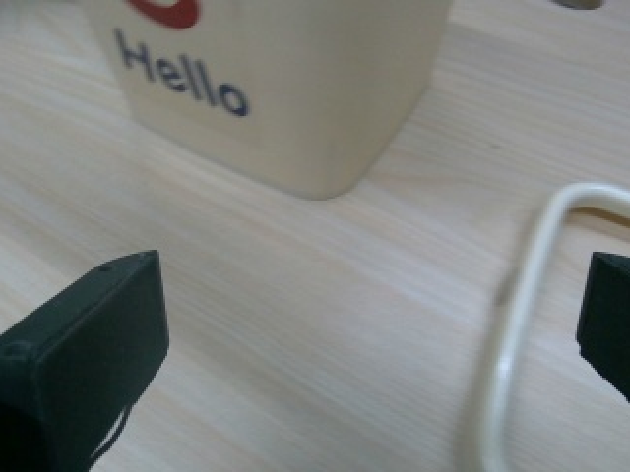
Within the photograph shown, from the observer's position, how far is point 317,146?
17.8cm

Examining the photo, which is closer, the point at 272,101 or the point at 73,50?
the point at 272,101

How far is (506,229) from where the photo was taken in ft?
0.652

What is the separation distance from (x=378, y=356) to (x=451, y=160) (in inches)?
4.62

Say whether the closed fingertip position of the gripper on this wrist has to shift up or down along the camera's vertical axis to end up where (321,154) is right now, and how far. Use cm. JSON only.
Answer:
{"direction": "up", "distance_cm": 4.1}

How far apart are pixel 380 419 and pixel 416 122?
16.3 cm

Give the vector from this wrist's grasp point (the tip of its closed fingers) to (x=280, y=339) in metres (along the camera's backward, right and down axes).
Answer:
(-0.055, -0.027, 0.034)

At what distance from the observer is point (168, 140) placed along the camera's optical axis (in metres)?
0.231

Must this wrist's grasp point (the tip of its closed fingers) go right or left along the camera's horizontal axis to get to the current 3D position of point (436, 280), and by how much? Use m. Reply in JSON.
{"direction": "right", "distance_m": 0.038}

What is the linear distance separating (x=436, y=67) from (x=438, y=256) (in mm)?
149

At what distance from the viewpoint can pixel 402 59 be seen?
188 millimetres

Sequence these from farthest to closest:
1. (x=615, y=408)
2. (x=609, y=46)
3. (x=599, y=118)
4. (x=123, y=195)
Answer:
1. (x=609, y=46)
2. (x=599, y=118)
3. (x=123, y=195)
4. (x=615, y=408)

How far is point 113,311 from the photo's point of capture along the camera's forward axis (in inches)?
2.83

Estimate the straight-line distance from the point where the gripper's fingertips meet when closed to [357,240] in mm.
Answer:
83

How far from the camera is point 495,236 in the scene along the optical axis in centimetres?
19.6

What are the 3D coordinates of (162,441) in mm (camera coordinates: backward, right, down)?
(-146, -51, 69)

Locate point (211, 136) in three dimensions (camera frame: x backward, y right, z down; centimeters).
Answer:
(-20.5, -4.9, -4.7)

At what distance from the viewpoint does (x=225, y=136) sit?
0.199 metres

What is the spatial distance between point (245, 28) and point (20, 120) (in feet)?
0.545

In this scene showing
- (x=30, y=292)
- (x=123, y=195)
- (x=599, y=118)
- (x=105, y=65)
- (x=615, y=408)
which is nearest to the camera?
(x=615, y=408)

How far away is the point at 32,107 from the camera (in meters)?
0.246

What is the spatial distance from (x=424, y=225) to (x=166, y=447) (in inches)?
5.42

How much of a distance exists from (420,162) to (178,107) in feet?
0.403

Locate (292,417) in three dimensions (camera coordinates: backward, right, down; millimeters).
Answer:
(-150, -8, 64)

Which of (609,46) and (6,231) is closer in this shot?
(6,231)

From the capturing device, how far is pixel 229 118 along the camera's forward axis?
7.39 inches
